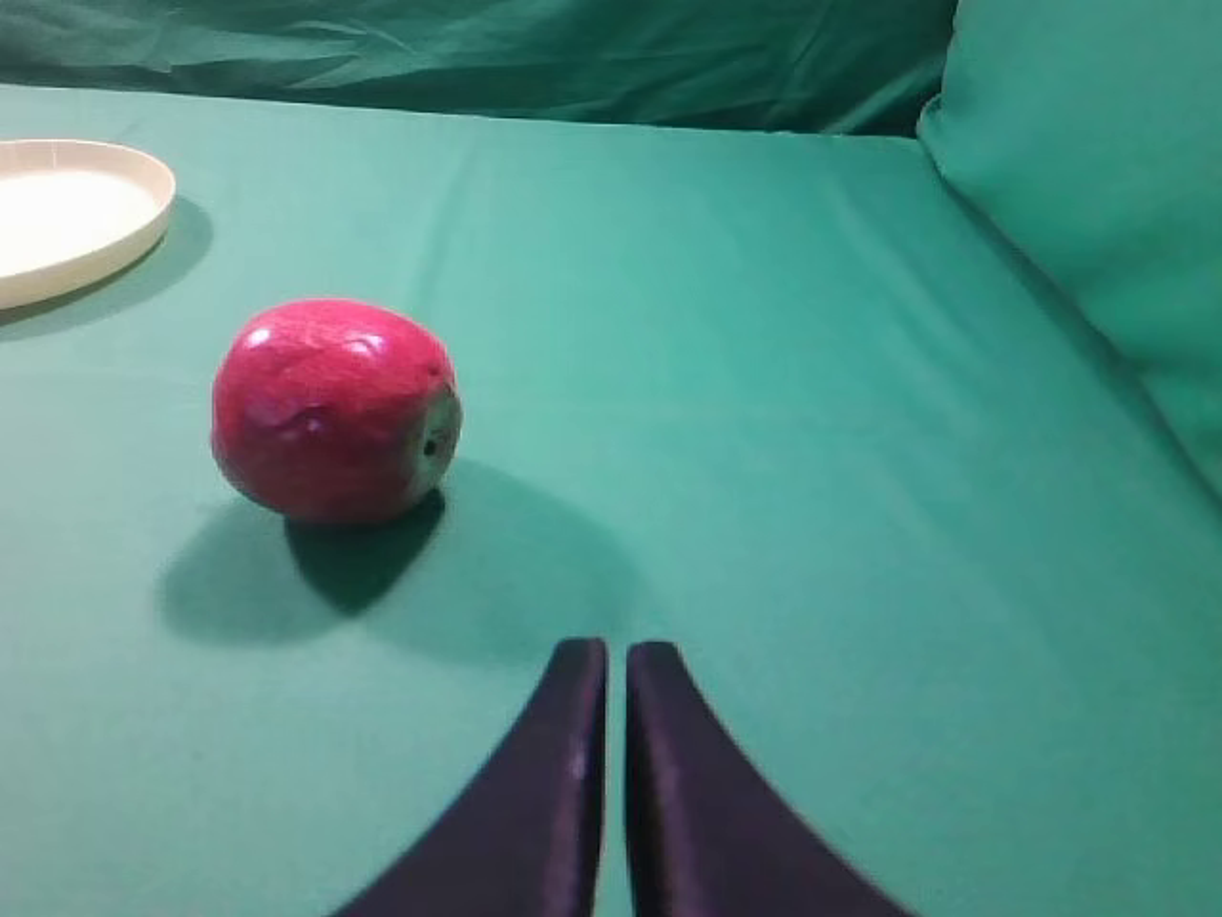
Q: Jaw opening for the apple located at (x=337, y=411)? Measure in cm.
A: That'd be about 7.8 cm.
